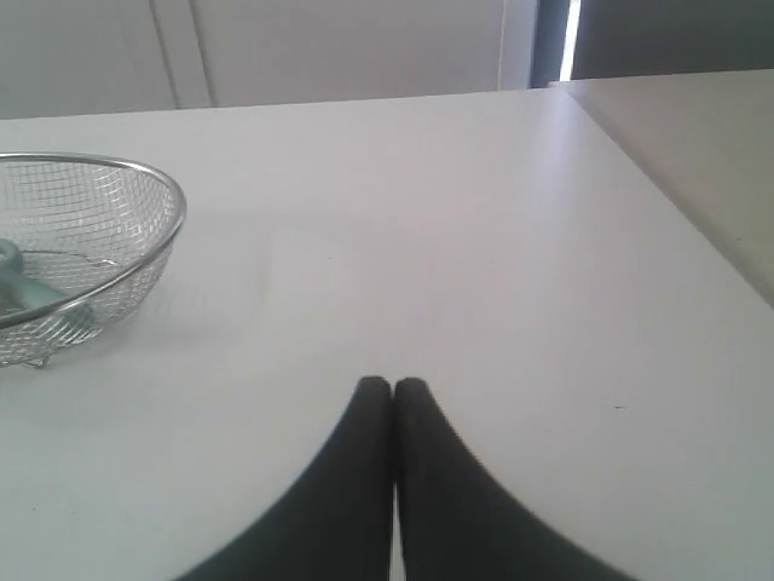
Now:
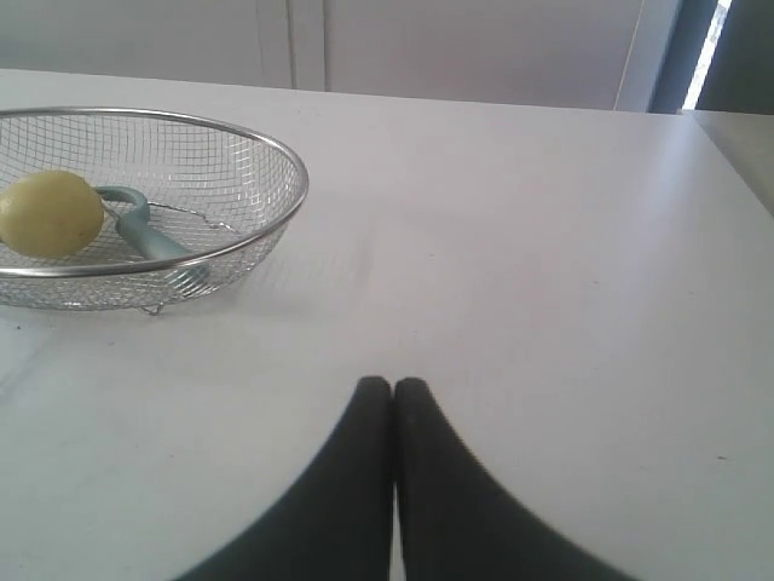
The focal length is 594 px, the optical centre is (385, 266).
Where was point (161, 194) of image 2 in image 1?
[34, 239]
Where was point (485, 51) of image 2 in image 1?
[366, 47]
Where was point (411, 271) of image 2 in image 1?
[309, 277]
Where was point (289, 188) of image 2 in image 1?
[169, 212]
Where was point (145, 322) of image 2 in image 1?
[30, 377]
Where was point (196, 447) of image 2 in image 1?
[98, 498]
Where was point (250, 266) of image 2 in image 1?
[137, 299]
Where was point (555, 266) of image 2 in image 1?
[448, 250]
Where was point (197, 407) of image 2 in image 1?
[95, 456]
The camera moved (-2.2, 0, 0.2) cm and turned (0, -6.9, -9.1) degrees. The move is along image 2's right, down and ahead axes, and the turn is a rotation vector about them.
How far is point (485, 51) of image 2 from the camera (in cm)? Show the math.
Match in image 1: (366, 47)
Lens distortion: small
Corrected for the turn = (366, 47) rotated by (0, 6.9, 9.1) degrees = (473, 51)
Shift in x = 473 - 485 = -12 px
Pixels from centre = 473 - 385 = 88 px
Depth = (focal length * move right - pixels from centre * move ahead) / shift = (594 * (-2.2) - 88 * 0.2) / (-12) = (-1306.8 - 17.6) / (-12) = -1324.4 / (-12) = 110.4 cm
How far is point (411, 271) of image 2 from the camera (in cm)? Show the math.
Match in image 1: (309, 277)
Lens distortion: small
Corrected for the turn = (309, 277) rotated by (0, 6.9, 9.1) degrees = (380, 270)
Shift in x = 380 - 411 = -31 px
Pixels from centre = 380 - 385 = -5 px
Depth = (focal length * move right - pixels from centre * move ahead) / shift = (594 * (-2.2) - (-5) * 0.2) / (-31) = (-1306.8 - (-1)) / (-31) = -1305.8 / (-31) = 42.1 cm
